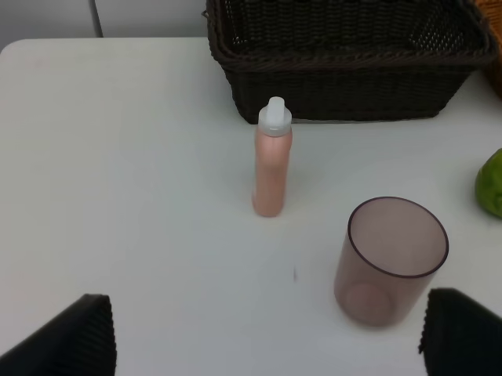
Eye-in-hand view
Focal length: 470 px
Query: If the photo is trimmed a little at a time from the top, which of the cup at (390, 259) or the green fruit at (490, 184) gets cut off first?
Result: The green fruit.
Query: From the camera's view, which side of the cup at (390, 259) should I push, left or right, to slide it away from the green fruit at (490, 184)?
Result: Right.
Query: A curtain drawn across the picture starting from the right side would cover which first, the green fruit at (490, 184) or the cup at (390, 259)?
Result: The green fruit.
